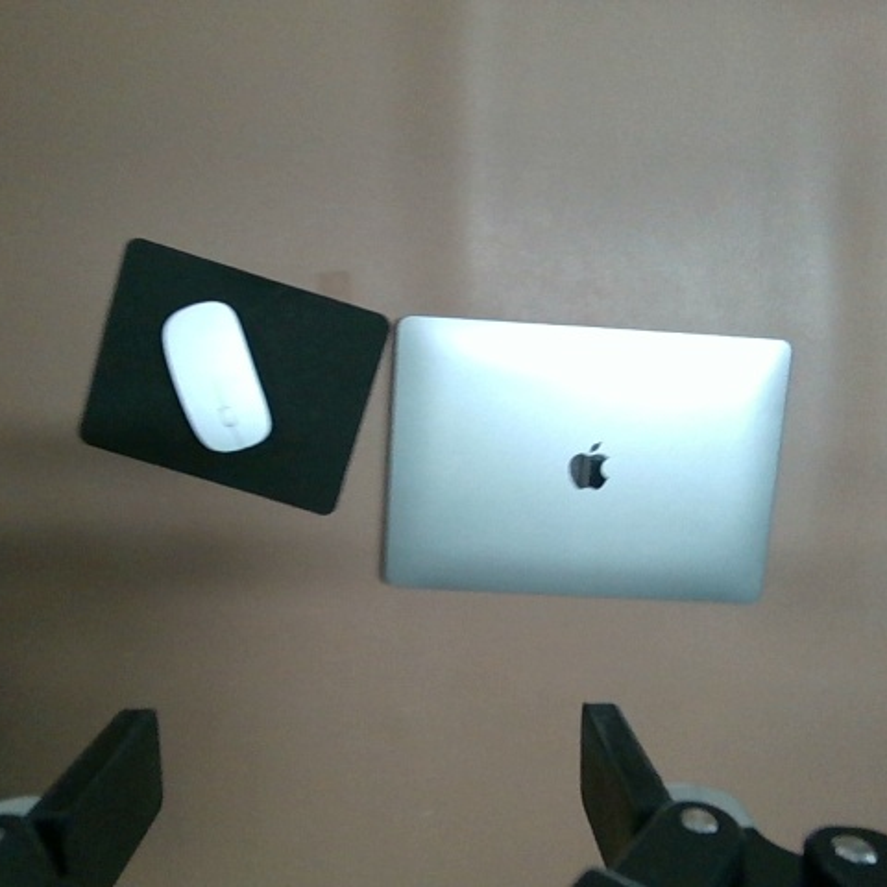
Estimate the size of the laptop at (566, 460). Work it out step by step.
Real size ~ 30.4 cm
Edge pixels: (390, 450), (776, 472)
Size in the image = sqrt((776 - 390)**2 + (472 - 450)**2) = 387 px
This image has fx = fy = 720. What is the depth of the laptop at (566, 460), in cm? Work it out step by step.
Depth = focal length * real size / size in the image = 720 * 30.4 / 387 = 56.6 cm
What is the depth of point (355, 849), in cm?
60.3
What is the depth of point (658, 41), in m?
0.519
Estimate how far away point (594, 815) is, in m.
0.140
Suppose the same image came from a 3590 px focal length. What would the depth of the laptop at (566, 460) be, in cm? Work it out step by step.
Depth = focal length * real size / size in the image = 3590 * 30.4 / 387 = 282.0 cm
